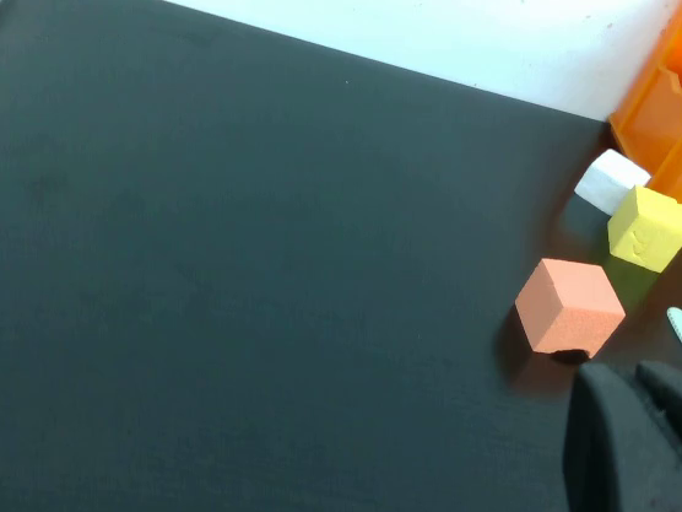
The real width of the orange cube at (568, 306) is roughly 60 millimeters.
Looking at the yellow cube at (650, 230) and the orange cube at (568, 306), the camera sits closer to the orange cube.
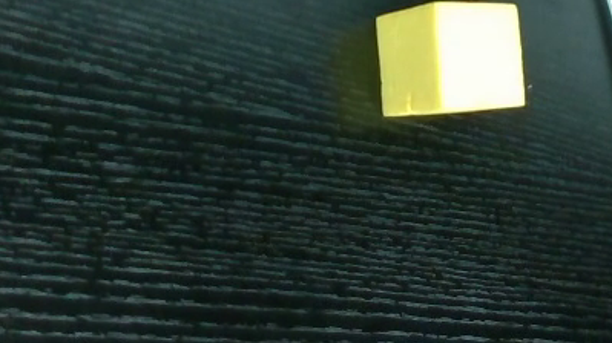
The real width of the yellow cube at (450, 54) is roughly 51 millimeters.
